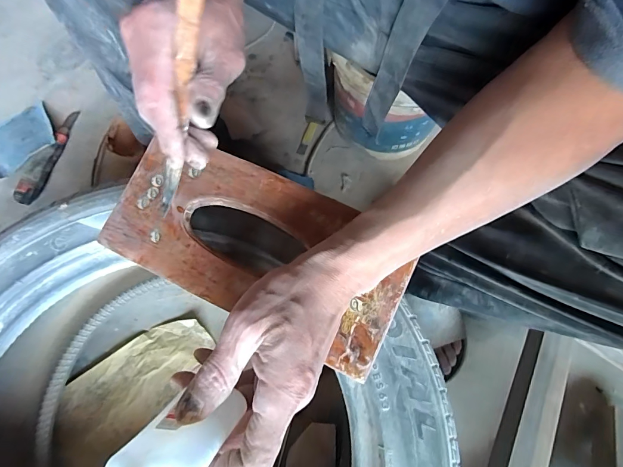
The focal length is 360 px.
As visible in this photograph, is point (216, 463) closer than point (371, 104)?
Yes

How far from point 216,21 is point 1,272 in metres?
0.352

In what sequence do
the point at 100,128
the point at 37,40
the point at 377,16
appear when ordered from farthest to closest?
the point at 37,40 → the point at 100,128 → the point at 377,16

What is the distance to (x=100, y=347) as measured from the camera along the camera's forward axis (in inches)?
22.14

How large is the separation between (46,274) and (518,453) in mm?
547

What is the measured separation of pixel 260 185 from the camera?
0.315 metres

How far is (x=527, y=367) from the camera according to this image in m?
0.461

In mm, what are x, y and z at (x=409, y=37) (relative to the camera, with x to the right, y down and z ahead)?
(88, -176, 325)

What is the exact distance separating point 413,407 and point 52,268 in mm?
406

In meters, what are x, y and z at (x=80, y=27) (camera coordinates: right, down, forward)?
(-0.268, -0.239, 0.427)

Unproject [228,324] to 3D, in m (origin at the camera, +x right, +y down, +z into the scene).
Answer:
(-0.048, 0.053, 0.214)

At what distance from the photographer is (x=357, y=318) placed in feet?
0.917

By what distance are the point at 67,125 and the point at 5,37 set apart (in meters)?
0.266

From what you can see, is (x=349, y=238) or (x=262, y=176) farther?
(x=262, y=176)

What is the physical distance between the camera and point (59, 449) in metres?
0.526

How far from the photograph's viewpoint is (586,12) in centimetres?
19.0

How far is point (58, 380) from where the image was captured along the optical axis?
1.709 feet

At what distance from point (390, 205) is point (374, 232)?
0.022 m

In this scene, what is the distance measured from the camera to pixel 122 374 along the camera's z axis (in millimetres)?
555

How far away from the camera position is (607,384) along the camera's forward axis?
0.542 m

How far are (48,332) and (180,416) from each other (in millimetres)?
484

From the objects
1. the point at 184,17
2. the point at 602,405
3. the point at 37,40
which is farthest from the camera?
the point at 37,40
